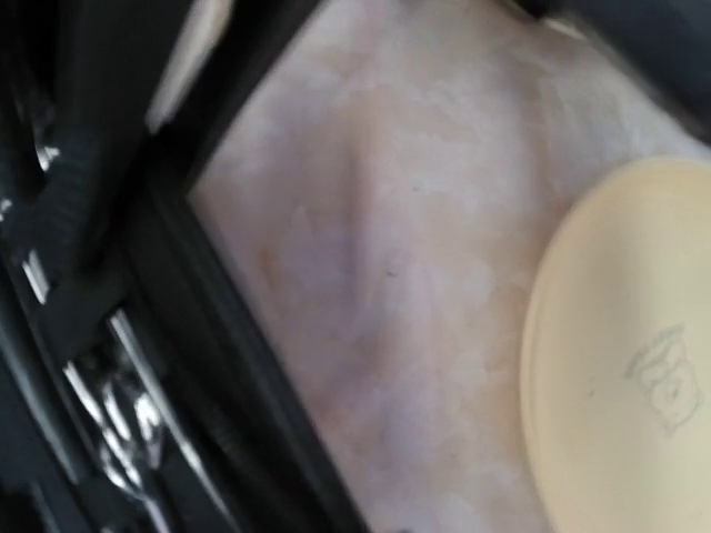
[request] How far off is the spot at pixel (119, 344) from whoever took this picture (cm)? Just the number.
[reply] 11.5
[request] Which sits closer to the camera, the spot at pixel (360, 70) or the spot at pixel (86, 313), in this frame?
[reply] spot at pixel (86, 313)
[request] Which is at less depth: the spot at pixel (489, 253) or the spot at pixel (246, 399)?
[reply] spot at pixel (246, 399)
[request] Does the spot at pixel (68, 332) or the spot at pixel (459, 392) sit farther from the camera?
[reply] spot at pixel (459, 392)
